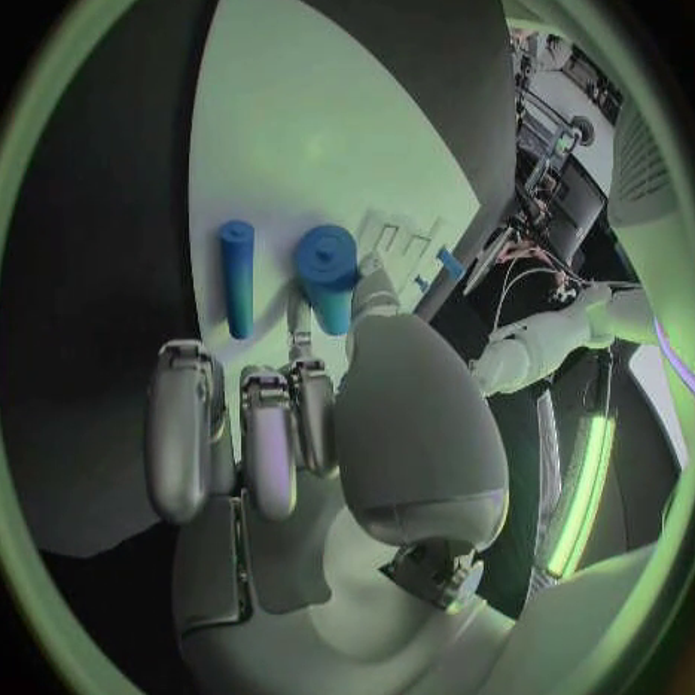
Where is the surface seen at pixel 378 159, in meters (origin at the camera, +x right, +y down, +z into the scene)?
(0.019, -0.088, 0.098)

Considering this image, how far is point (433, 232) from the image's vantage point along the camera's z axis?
0.207 metres

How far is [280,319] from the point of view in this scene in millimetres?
135

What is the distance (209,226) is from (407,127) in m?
0.118

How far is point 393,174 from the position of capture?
4.43 inches

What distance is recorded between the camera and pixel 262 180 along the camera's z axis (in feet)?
0.223

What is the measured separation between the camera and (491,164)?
0.195 meters

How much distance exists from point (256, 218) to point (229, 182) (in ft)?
0.064

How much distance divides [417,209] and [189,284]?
177mm

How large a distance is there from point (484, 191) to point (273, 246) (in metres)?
0.334

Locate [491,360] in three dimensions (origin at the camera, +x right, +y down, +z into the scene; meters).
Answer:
(0.286, 0.021, 0.337)

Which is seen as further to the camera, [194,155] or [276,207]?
[276,207]

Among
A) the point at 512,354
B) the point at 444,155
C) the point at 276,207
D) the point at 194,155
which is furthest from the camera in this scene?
the point at 512,354

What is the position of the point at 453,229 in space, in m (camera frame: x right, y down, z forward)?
(0.154, -0.136, 0.248)

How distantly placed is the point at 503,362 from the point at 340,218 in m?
0.381

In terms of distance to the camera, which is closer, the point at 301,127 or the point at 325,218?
the point at 301,127

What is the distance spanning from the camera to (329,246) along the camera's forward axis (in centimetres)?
10.3

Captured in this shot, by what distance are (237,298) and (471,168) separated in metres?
0.255

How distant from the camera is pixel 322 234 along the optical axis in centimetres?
10.4

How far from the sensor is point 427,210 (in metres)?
0.169

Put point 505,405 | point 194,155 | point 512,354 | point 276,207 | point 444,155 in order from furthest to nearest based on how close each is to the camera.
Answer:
point 505,405
point 512,354
point 444,155
point 276,207
point 194,155

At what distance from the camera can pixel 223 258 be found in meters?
0.068

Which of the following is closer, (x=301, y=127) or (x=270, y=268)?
(x=301, y=127)
